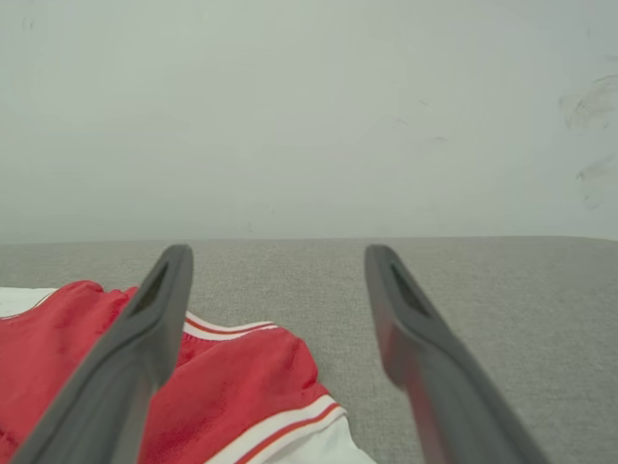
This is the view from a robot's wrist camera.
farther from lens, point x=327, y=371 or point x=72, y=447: point x=327, y=371
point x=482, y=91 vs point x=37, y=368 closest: point x=37, y=368
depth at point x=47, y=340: 27.1 cm
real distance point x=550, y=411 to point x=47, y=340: 31.4 cm
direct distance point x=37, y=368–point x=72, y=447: 22.5 cm
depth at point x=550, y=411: 26.2 cm
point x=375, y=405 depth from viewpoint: 26.4 cm
